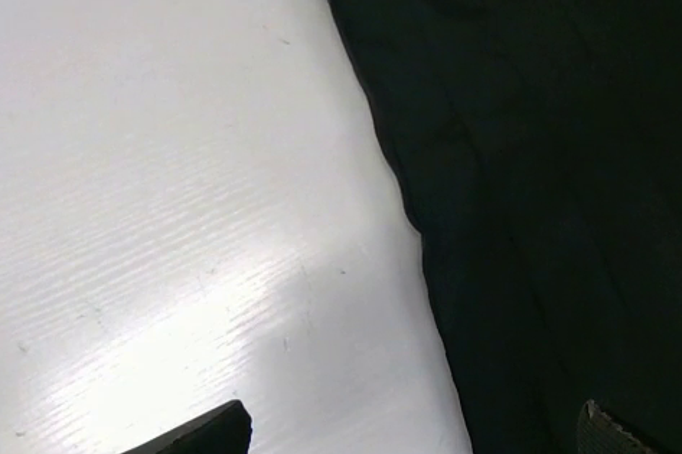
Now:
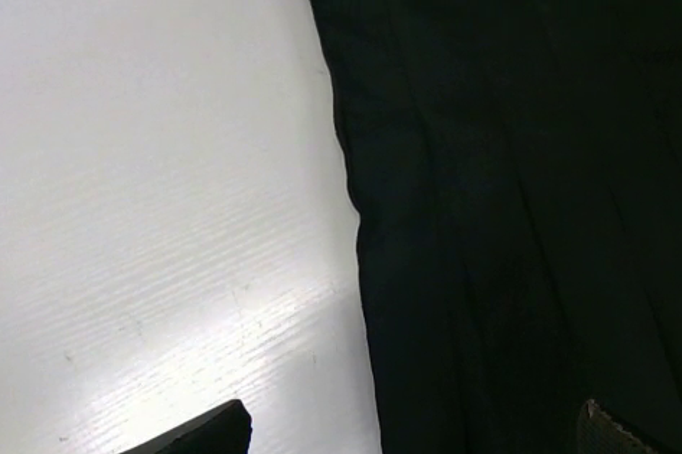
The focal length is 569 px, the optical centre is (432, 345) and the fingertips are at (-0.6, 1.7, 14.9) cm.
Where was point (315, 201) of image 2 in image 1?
[285, 180]
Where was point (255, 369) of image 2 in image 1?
[225, 357]
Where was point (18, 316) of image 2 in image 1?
out of view
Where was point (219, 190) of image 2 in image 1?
[178, 170]
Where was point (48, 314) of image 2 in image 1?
out of view
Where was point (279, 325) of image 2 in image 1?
[247, 310]
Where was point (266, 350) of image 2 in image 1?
[235, 337]
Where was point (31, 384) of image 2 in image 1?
out of view
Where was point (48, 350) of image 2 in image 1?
out of view
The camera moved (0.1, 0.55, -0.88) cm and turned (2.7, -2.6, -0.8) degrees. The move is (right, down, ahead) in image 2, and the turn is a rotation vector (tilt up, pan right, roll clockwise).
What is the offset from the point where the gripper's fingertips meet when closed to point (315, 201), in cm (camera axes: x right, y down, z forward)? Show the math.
Match in image 1: (285, 180)
Lens distortion: small
Corrected for the turn = (285, 180) rotated by (-2.7, 2.6, 0.8) degrees = (316, 208)
Disparity in y = 208 - 201 = 7 px, too small to triangulate
Depth ≈ 32.1 cm
Right of the camera = (x - centre x) · depth / focal length = (315 - 432) · 32.1 / 569 = -6.6 cm
Down from the camera = (y - centre y) · depth / focal length = (201 - 345) · 32.1 / 569 = -8.1 cm
From the fingertips = (right, down, depth) - fingertips = (-6.6, -8.1, 32.1) - (-0.6, 1.7, 14.9) = (-6.0, -9.8, 17.2) cm
Between the fingers? no
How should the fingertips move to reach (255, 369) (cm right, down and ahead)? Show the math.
Match in image 1: (225, 357)
Lens distortion: small, but the point shifts too little to triangulate reliably
Depth ≈ 31.7 cm
Right of the camera = (x - centre x) · depth / focal length = (255 - 432) · 31.7 / 569 = -9.9 cm
Down from the camera = (y - centre y) · depth / focal length = (369 - 345) · 31.7 / 569 = 1.3 cm
From the fingertips = (right, down, depth) - fingertips = (-9.9, 1.3, 31.7) - (-0.6, 1.7, 14.9) = (-9.3, -0.4, 16.8) cm
Between the fingers? no
